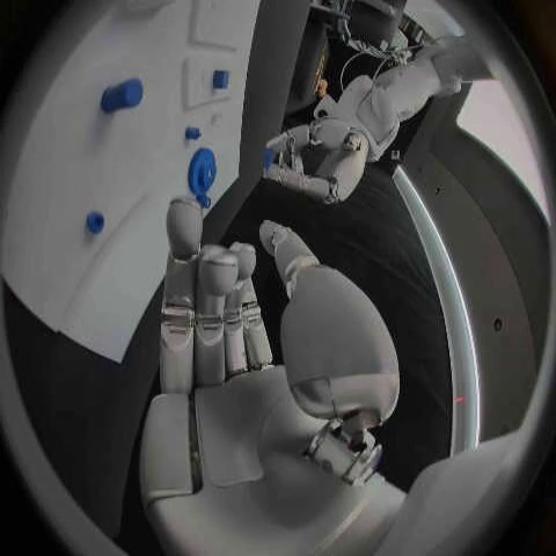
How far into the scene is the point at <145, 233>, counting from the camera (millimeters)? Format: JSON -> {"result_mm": 148}
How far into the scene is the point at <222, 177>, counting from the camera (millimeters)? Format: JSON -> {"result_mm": 290}
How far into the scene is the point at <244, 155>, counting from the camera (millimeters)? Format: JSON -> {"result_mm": 371}
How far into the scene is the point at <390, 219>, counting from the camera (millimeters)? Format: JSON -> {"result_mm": 1258}
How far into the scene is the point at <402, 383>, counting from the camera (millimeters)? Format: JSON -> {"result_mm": 581}
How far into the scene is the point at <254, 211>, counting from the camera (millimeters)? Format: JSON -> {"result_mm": 909}
